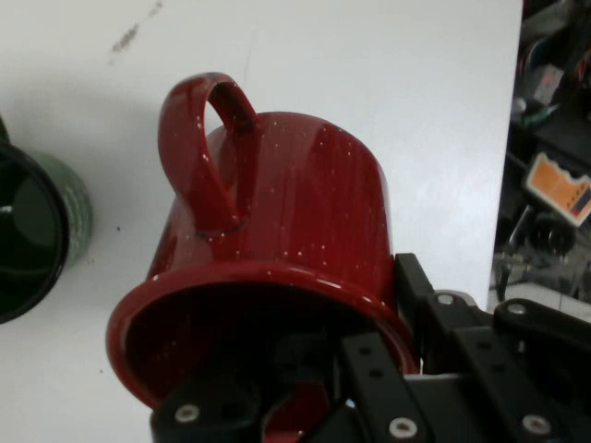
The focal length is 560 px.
Q1. Compute the depth of point <132, 244> in camera coordinates.
A1. Depth: 0.344 m.

Q2. camera to point <449, 199> distance pls
A2. Close to 0.367 m.

Q3. How far do you reckon point <449, 199> is from point <65, 158>?
A3. It's about 0.239 m.

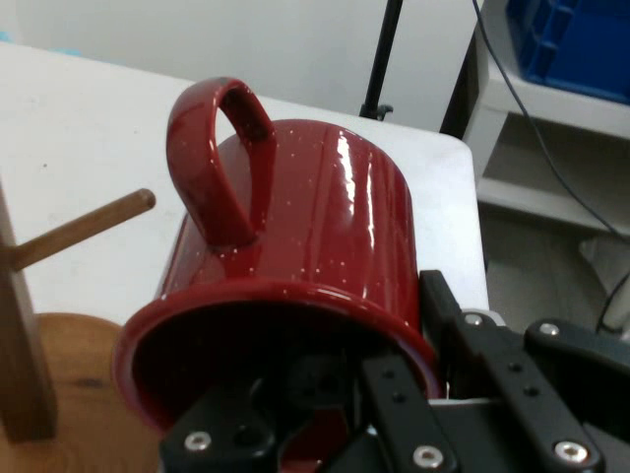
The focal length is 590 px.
Q4. Compute the depth of point <494, 75> in camera coordinates.
A4. Depth: 1.064 m.

Q5. camera to point <158, 238> distance pls
A5. Close to 0.469 m.

Q6. How far do you reckon point <197, 56> is from point <154, 278>?
A6. It's about 0.703 m.

